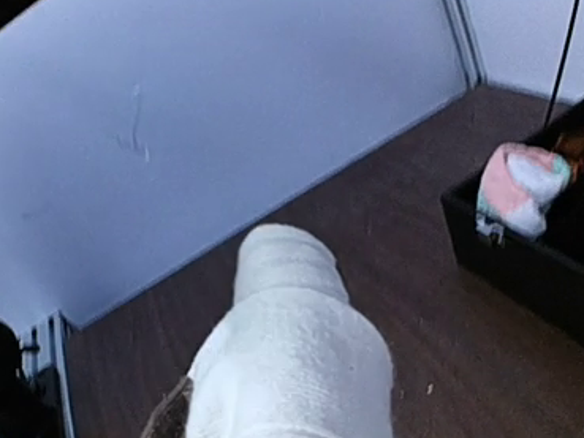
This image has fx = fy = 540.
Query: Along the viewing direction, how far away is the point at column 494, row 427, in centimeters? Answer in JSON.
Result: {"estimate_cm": 32.8}
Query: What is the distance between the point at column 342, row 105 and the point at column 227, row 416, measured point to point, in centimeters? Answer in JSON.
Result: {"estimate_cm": 69.6}
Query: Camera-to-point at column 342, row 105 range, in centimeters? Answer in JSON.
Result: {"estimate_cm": 75.5}
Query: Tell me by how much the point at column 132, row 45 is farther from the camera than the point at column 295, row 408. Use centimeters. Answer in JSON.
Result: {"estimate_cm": 51.8}
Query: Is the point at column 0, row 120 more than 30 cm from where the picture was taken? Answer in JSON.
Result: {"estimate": true}
